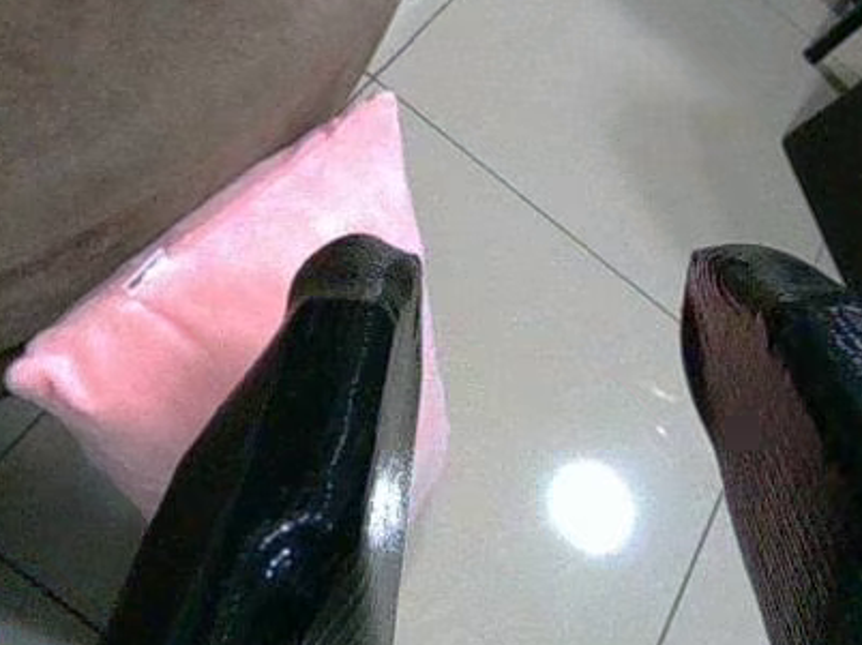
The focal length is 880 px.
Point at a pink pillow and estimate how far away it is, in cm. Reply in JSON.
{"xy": [262, 273], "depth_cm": 48.8}
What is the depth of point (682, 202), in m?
1.053
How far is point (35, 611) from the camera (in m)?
0.636
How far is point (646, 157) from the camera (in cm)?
106.2
